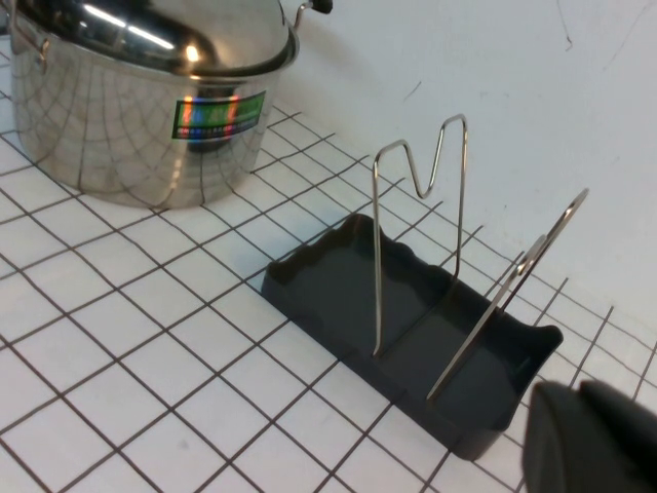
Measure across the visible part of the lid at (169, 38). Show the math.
Actual span: about 18.0 cm
Edges: (60, 38), (295, 38)
Span in the image = 295 - 60 = 235 px
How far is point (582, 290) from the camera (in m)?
0.62
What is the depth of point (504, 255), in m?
0.62
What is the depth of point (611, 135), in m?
0.55
